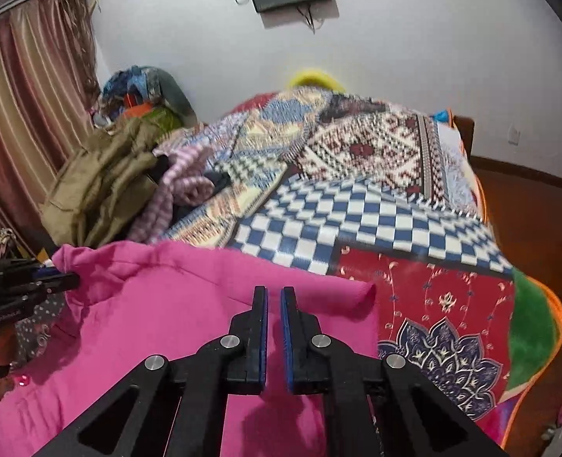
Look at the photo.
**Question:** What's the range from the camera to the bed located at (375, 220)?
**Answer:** About 19.5 centimeters

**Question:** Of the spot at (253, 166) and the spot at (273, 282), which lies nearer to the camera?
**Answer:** The spot at (273, 282)

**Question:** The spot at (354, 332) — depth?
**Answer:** About 13.9 centimeters

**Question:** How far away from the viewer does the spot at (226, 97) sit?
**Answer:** About 138.7 centimeters

